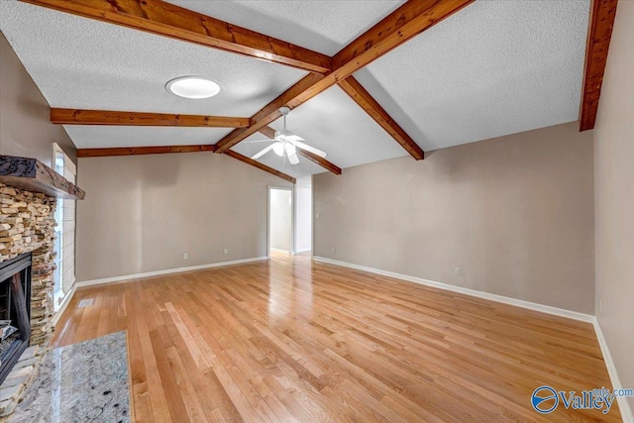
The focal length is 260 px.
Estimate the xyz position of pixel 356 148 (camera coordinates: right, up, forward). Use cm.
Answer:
(77, 125, 523)

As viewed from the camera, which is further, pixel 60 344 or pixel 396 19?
pixel 60 344

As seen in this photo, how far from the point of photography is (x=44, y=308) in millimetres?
2412

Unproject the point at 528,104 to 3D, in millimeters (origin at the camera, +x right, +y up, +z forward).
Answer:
(2500, 1264, 3129)

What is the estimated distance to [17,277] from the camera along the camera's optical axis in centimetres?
210

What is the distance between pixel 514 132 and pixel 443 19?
2.51 m

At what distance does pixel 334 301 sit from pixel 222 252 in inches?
142

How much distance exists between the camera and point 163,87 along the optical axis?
2.91 metres

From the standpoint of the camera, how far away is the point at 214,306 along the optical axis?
3666 mm

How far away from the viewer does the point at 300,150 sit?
5.85m

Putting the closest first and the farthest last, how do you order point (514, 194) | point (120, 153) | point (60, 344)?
1. point (60, 344)
2. point (514, 194)
3. point (120, 153)

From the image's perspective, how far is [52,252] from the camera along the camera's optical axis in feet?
8.87

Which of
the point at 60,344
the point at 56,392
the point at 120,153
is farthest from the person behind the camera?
the point at 120,153

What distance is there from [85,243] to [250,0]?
514cm

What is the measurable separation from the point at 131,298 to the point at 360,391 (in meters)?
3.78

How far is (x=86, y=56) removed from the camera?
2223 millimetres

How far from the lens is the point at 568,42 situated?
2.23m

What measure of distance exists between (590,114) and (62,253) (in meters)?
6.81

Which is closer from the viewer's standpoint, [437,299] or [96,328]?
[96,328]

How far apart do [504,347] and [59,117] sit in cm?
543

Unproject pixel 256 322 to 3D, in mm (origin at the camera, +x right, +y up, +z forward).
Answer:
(-726, -1323, 3156)

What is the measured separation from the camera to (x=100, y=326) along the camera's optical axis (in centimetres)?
309

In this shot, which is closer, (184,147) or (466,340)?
(466,340)
